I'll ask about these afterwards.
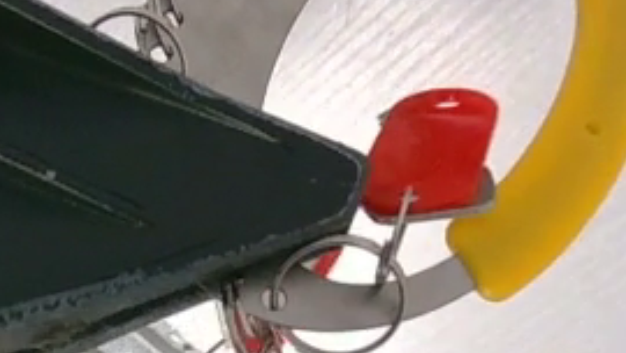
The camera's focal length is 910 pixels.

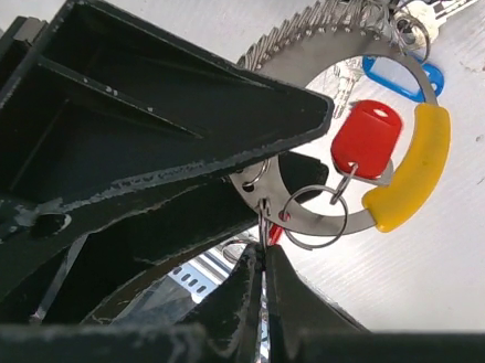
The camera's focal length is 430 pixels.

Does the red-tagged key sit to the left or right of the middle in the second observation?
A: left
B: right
B
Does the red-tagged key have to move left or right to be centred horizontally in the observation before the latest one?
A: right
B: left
B
